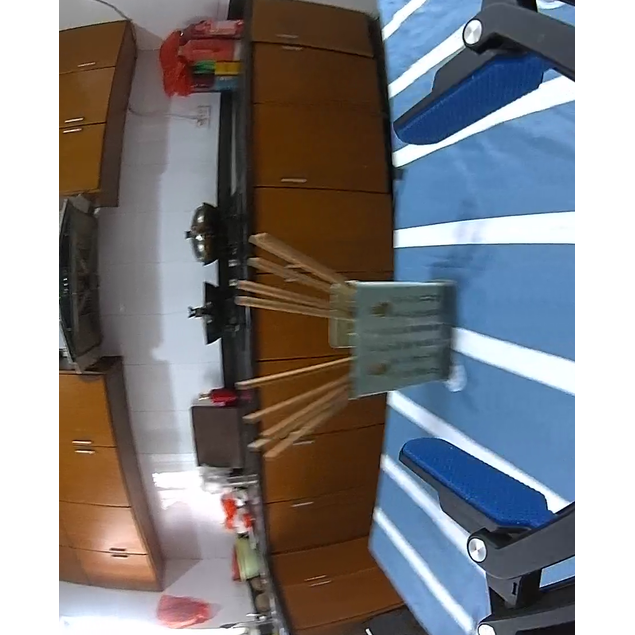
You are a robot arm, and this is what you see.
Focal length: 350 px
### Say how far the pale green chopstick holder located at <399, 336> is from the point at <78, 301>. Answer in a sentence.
The pale green chopstick holder located at <399, 336> and the point at <78, 301> sit about 1.64 m from each other.

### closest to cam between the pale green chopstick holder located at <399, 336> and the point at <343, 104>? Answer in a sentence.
In this photo, of the pale green chopstick holder located at <399, 336> and the point at <343, 104>, the one closer to the camera is the pale green chopstick holder located at <399, 336>.

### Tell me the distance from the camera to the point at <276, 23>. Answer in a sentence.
From the lens, the point at <276, 23> is about 1.34 m away.

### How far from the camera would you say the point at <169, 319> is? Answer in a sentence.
Along the camera's viewing axis, the point at <169, 319> is 1.91 m out.

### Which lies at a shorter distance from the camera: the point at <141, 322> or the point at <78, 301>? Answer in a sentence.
In the depth comparison of the point at <141, 322> and the point at <78, 301>, the closer one is the point at <78, 301>.

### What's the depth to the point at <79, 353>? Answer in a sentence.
The distance from the camera to the point at <79, 353> is 1.45 m.

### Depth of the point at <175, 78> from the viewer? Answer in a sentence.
The range from the camera to the point at <175, 78> is 1.59 m.

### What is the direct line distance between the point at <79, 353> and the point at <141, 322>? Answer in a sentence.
The point at <79, 353> and the point at <141, 322> sit about 0.47 m from each other.

